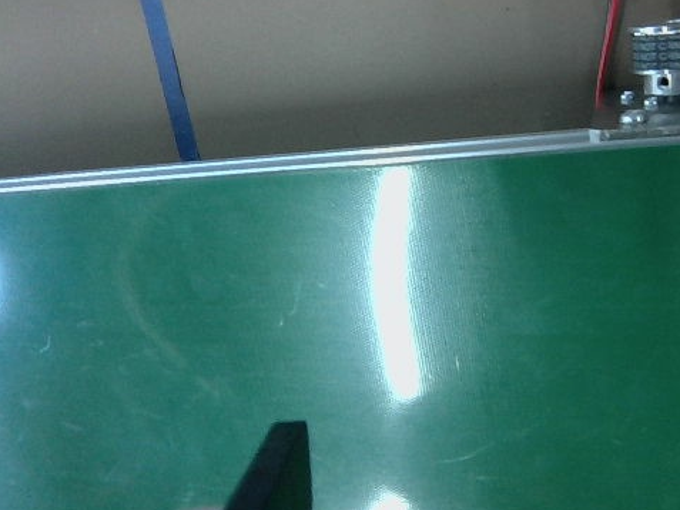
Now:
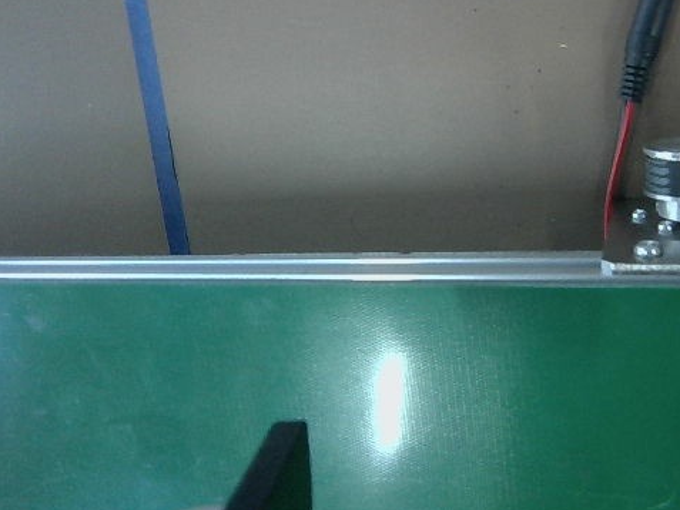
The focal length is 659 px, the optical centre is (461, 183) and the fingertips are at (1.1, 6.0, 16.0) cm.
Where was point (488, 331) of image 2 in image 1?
[482, 207]
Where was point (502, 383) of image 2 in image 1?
[498, 265]
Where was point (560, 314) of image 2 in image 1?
[552, 183]
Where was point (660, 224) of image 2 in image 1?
[646, 100]
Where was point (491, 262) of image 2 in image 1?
[482, 143]
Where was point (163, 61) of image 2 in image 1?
out of view
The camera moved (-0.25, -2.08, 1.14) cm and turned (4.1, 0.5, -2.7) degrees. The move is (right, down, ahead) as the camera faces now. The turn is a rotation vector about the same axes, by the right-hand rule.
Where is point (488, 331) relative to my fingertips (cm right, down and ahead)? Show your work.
Same point in image 1: (482, 207)
Lens distortion: small
With the camera's turn undone = (482, 207) rotated by (-4.1, -0.5, 2.7) degrees = (474, 255)
Parallax in y = 255 - 331 = -76 px
Pixels from centre = 255 - 183 = 72 px
Depth = (focal length * move down - pixels from centre * move ahead) / parallax = (659 * (-2.08) - 72 * 1.14) / (-76) = (-1370.72 - 82.08) / (-76) = -1452.8 / (-76) = 19.1 cm
Right of the camera = (x - centre x) * depth / focal length = (488 - 461) * 19.1 / 659 = 0.8 cm
Down from the camera = (y - centre y) * depth / focal length = (331 - 183) * 19.1 / 659 = 4.3 cm
Offset = (right, down, depth) - fingertips = (0.8, 4.3, 19.1) - (1.1, 6.0, 16.0) = (-0.3, -1.7, 3.1) cm
If I closed now, would that point be between the fingertips? no
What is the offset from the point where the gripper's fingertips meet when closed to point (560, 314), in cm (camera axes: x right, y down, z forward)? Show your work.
Same point in image 1: (552, 183)
Lens distortion: small
With the camera's turn undone = (552, 183) rotated by (-4.1, -0.5, 2.7) degrees = (545, 234)
Parallax in y = 234 - 314 = -80 px
Pixels from centre = 234 - 183 = 51 px
Depth = (focal length * move down - pixels from centre * move ahead) / parallax = (659 * (-2.08) - 51 * 1.14) / (-80) = (-1370.72 - 58.14) / (-80) = -1428.86 / (-80) = 17.9 cm
Right of the camera = (x - centre x) * depth / focal length = (560 - 461) * 17.9 / 659 = 2.7 cm
Down from the camera = (y - centre y) * depth / focal length = (314 - 183) * 17.9 / 659 = 3.6 cm
Offset = (right, down, depth) - fingertips = (2.7, 3.6, 17.9) - (1.1, 6.0, 16.0) = (1.6, -2.4, 1.9) cm
If I closed now, would that point be between the fingertips? no
